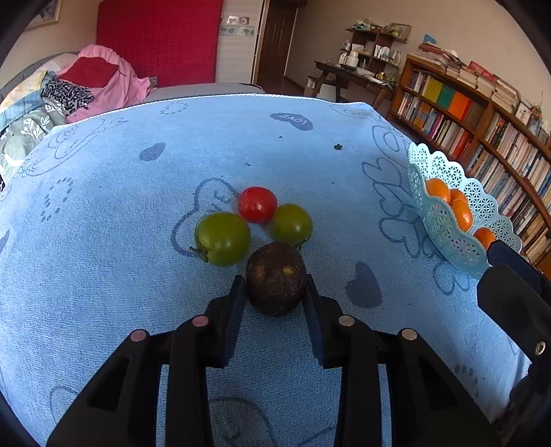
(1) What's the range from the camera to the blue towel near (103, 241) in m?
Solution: 0.124
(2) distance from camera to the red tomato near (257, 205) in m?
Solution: 0.149
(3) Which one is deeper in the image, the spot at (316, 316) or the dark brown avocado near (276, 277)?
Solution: dark brown avocado near (276, 277)
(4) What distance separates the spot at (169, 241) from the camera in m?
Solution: 0.139
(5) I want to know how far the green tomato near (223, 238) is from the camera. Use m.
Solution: 0.120
